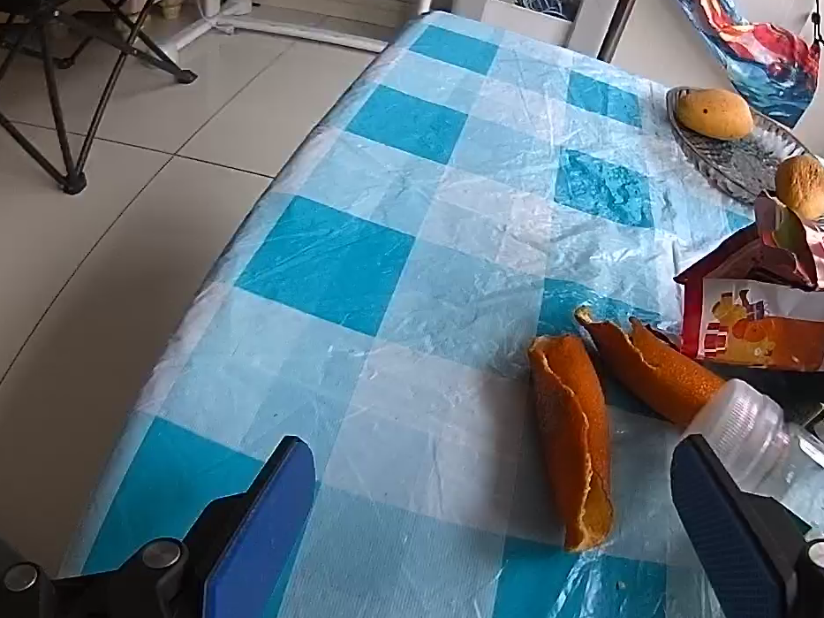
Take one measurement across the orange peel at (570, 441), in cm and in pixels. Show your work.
Physical size ~ 2.0 cm
Edge pixels: (542, 446), (608, 435)
Size in the image = sqrt((608 - 542)**2 + (446 - 435)**2) = 67 px
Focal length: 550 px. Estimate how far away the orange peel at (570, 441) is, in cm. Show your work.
Depth = focal length * physical size / size in the image = 550 * 2.0 / 67 = 16.4 cm
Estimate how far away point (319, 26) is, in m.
1.234
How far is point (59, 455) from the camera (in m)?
0.464
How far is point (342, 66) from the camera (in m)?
1.156
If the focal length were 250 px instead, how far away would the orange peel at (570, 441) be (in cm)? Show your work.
Depth = focal length * physical size / size in the image = 250 * 2.0 / 67 = 7.5 cm
